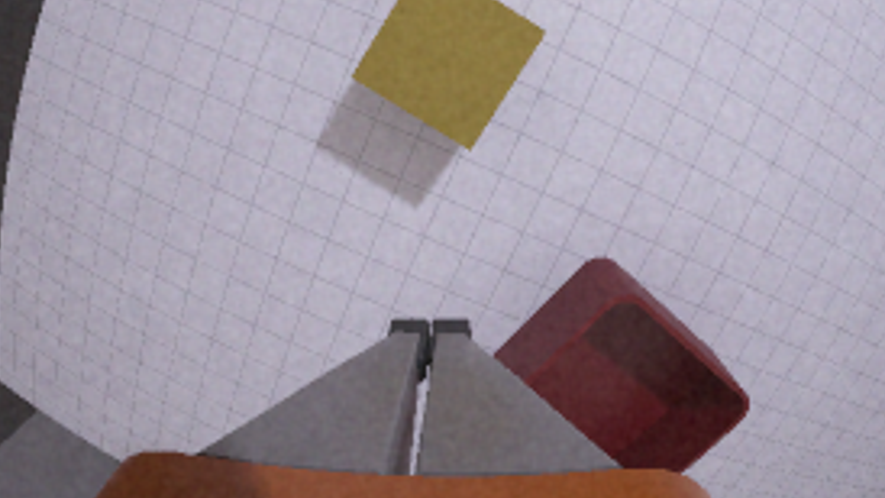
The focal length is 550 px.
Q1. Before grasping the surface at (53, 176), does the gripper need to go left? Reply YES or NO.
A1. YES.

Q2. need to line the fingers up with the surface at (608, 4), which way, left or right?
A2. Easy: right.

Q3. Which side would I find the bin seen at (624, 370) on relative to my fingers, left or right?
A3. I'm going with right.

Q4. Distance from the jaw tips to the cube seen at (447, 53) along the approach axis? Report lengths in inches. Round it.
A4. Around 4 inches to go.

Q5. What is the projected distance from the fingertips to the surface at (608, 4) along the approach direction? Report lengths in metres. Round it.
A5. 0.18 metres or so.

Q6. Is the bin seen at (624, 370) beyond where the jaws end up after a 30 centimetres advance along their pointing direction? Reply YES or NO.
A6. NO.

